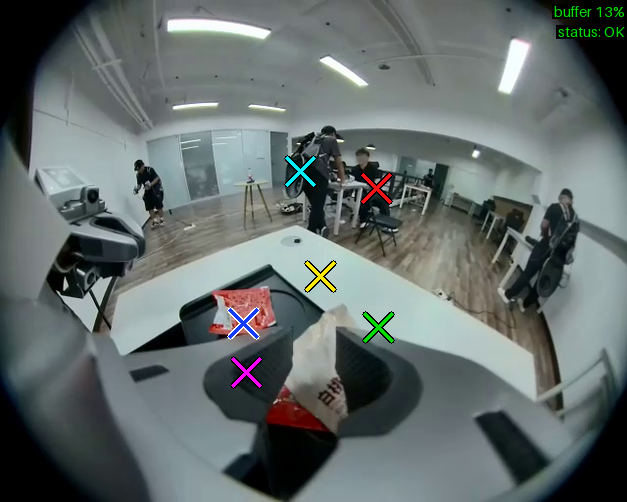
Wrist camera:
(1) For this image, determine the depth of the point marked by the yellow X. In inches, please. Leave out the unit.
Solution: 12.5
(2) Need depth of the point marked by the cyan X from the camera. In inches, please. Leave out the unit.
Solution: 56.0
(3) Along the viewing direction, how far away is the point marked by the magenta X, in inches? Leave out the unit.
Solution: 2.0
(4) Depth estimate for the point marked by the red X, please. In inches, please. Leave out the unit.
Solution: 68.1
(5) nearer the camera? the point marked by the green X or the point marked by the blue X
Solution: point marked by the blue X
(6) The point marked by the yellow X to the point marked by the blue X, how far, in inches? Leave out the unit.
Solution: 7.9
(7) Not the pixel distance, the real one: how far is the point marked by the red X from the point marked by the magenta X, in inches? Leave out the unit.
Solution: 81.6
